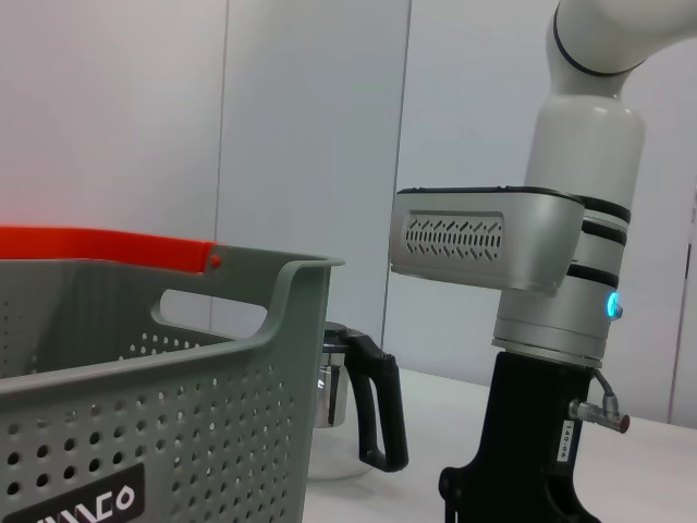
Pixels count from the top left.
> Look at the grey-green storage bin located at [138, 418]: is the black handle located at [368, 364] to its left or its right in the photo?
right
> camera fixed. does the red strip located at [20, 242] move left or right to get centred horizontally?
right
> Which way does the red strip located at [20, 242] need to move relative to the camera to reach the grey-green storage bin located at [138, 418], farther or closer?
closer
